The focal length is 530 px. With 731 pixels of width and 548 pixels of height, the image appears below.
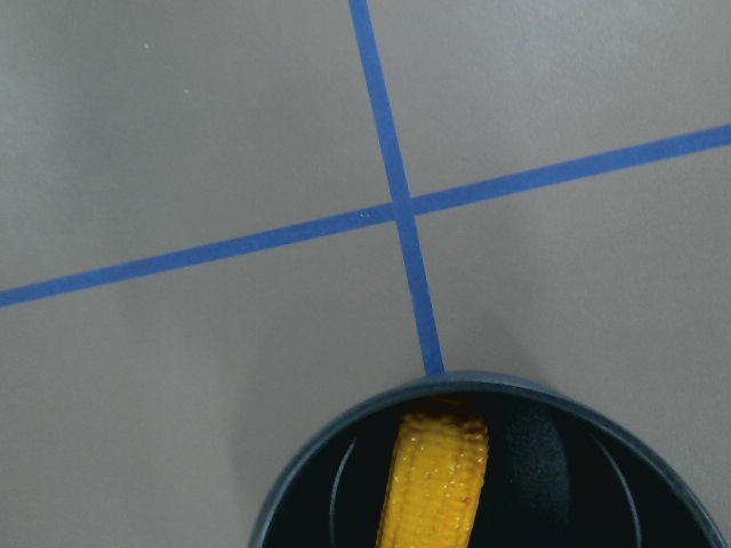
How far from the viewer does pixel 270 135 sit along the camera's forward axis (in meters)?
0.299

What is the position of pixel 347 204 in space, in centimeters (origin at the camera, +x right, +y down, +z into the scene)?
(-1.0, -3.7, 28.7)

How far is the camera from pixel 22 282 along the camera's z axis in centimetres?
32.5

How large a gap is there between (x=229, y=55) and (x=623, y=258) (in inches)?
9.58

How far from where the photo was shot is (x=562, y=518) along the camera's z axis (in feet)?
0.823

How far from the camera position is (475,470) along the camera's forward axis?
24.0 centimetres

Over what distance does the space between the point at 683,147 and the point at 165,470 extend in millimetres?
322

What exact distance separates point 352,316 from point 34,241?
207 millimetres

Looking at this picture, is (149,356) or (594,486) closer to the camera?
(594,486)

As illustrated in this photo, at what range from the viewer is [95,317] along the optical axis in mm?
313

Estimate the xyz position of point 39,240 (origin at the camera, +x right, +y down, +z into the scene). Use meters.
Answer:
(-0.201, -0.020, 0.325)

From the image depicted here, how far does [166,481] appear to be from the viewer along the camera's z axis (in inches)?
11.71

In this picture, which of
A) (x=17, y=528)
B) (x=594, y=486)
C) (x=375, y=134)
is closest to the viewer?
(x=594, y=486)

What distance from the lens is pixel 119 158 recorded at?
0.317 meters

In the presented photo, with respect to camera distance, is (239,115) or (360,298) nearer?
(360,298)

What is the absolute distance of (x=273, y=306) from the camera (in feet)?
0.957

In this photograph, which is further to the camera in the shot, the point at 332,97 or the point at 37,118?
the point at 37,118

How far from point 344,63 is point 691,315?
0.220m

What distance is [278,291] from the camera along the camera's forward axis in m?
0.292

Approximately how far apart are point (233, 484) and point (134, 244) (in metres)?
0.149

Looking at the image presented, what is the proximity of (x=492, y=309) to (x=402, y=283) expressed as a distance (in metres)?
0.048

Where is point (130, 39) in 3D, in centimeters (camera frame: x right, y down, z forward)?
(-14.4, -14.2, 32.2)

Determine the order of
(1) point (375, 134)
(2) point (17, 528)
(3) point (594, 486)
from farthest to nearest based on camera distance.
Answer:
(2) point (17, 528)
(1) point (375, 134)
(3) point (594, 486)
